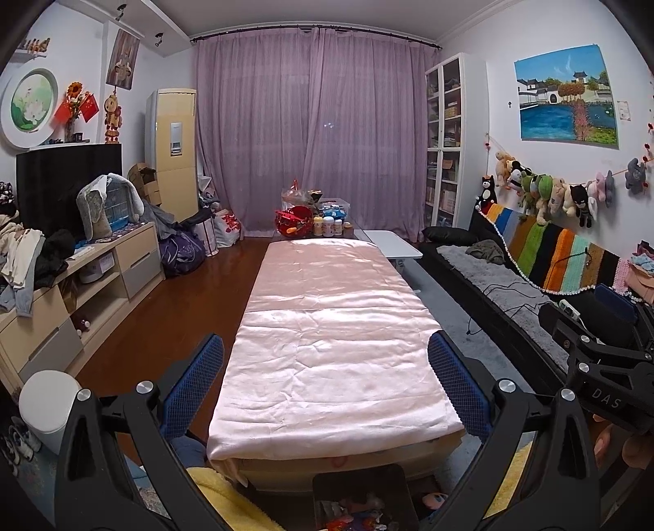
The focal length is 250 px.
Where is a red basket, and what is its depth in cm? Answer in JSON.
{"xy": [292, 219], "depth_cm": 132.7}
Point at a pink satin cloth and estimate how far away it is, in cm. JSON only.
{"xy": [335, 327], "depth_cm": 63.3}
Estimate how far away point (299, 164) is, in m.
2.464
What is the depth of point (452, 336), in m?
1.151
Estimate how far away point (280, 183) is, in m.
2.534
